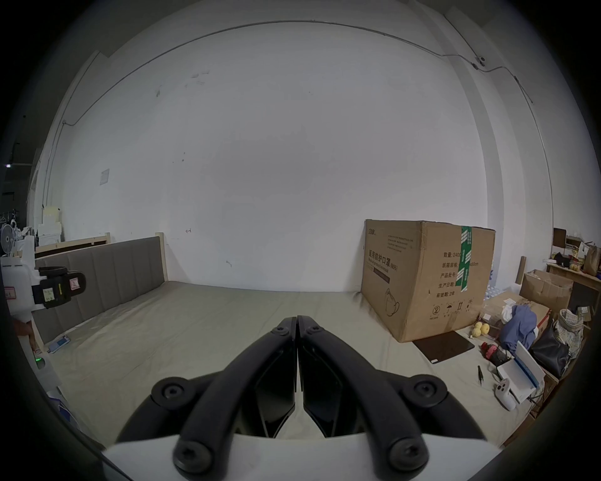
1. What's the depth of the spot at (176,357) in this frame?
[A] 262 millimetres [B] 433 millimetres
[B]
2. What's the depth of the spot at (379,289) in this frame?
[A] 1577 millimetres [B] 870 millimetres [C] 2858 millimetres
[B]
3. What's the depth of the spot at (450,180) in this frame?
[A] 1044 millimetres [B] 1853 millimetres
[A]
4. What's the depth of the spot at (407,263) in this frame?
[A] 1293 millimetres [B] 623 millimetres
[B]
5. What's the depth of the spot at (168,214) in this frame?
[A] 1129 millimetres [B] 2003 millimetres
[A]
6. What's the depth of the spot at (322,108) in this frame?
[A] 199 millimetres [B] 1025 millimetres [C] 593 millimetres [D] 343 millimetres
[B]
